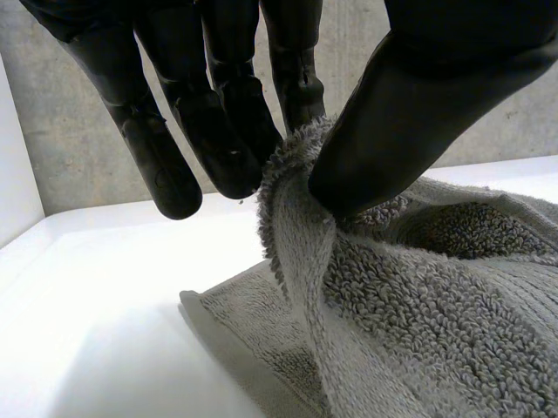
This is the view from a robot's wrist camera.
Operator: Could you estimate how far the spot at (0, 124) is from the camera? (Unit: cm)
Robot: 49.9
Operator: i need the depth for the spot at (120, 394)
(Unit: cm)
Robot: 20.1
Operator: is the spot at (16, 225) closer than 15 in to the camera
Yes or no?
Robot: no
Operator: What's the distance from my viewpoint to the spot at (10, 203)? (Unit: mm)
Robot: 490
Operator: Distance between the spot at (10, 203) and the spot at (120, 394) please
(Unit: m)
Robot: 0.430
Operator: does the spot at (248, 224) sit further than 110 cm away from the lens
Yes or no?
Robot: no
